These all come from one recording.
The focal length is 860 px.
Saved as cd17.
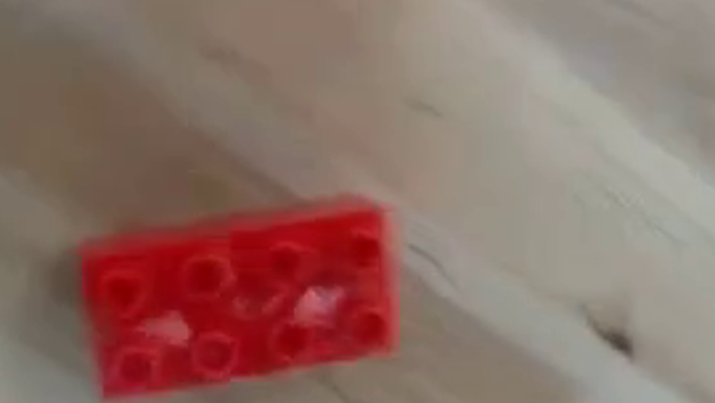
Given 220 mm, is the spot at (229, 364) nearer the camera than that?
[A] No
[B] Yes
B
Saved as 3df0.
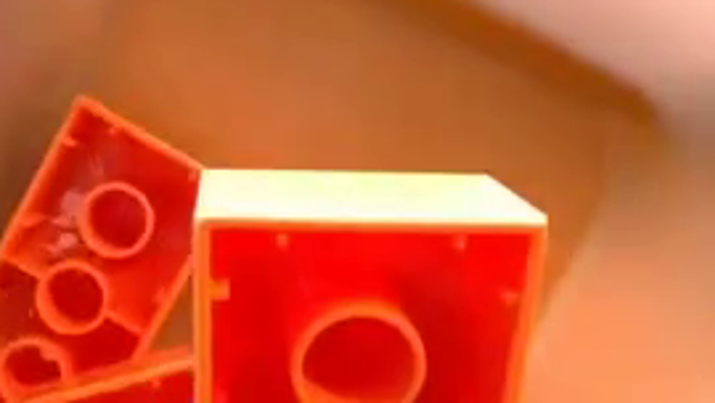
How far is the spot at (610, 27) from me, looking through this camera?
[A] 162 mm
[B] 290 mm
A
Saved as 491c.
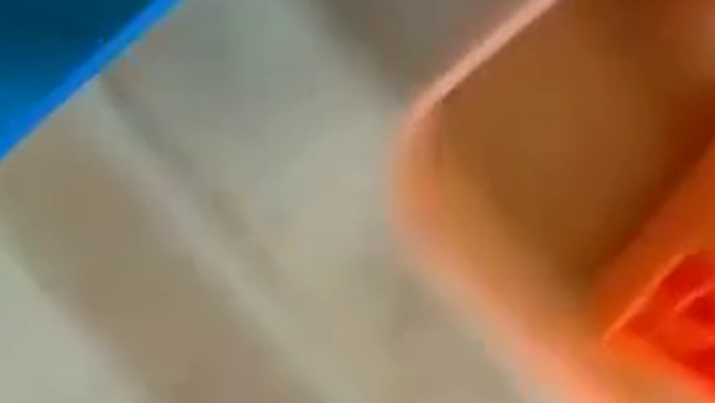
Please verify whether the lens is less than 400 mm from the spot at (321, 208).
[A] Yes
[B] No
A
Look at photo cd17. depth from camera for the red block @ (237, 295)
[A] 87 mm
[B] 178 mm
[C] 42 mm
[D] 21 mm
B
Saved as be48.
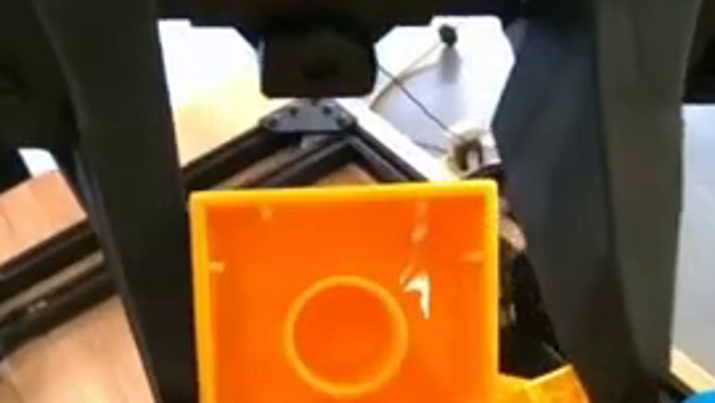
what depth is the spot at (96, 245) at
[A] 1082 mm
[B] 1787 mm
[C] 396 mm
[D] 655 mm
D
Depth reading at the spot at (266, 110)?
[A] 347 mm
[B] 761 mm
B
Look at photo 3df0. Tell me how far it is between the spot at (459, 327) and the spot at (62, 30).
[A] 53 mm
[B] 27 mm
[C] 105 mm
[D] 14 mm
C
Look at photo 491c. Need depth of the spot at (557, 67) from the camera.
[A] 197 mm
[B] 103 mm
A
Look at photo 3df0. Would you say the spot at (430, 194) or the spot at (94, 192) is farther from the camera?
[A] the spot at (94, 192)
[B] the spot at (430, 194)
A
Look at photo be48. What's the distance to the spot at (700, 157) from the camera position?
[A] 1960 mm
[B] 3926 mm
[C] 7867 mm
A
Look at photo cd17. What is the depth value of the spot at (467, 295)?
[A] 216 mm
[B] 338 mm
A
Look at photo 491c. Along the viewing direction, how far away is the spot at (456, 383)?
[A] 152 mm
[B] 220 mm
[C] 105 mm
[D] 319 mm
B
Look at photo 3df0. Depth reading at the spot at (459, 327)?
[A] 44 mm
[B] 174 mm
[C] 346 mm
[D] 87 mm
D
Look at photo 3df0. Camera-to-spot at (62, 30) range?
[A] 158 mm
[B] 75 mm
A
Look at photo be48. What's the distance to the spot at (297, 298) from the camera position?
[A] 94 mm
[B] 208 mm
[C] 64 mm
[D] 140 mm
A
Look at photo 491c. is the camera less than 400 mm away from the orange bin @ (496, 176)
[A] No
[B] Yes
B
